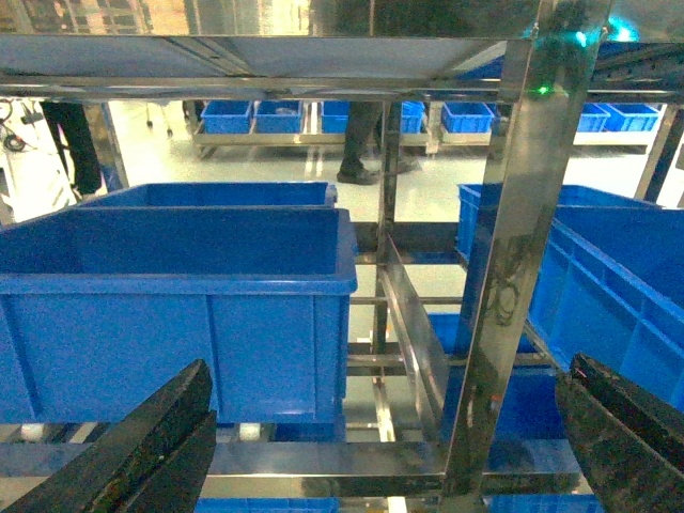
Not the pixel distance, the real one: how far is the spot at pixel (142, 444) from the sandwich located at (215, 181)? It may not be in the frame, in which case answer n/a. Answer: n/a
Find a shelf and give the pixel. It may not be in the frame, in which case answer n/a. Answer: (523, 214)
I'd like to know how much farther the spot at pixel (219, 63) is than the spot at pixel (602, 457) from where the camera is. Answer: 30 centimetres
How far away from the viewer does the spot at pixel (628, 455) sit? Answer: 8 centimetres
